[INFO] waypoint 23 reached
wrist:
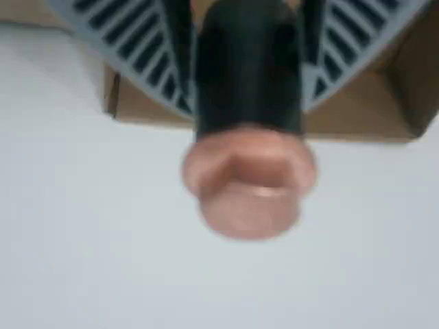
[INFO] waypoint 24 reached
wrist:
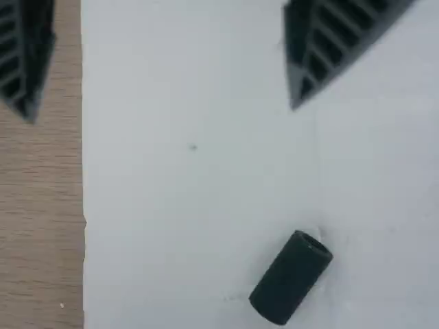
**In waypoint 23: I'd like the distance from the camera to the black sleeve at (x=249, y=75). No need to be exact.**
Maybe 8 cm.

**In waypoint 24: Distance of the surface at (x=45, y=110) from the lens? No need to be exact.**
It's about 25 cm away.

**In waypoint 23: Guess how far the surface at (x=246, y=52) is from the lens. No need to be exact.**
8 cm, roughly.

